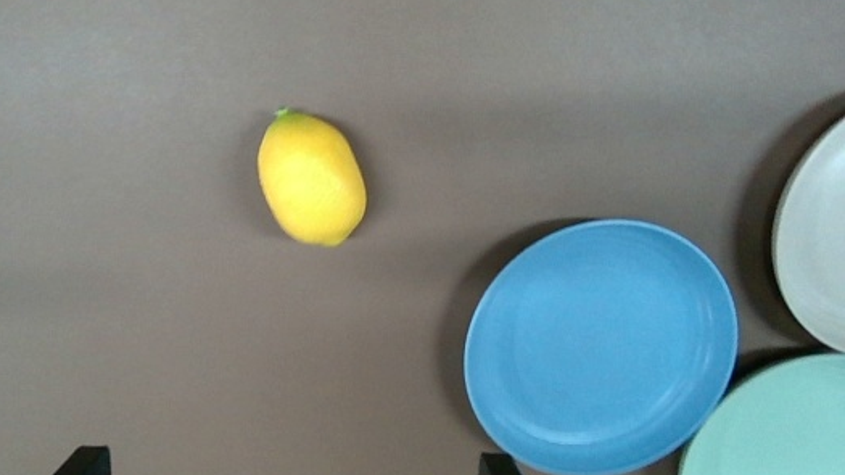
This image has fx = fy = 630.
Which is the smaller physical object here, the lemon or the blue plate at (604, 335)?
The lemon.
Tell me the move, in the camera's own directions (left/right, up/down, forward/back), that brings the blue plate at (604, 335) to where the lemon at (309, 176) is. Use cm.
Left 21.5cm, up 10.8cm and back 8.5cm.
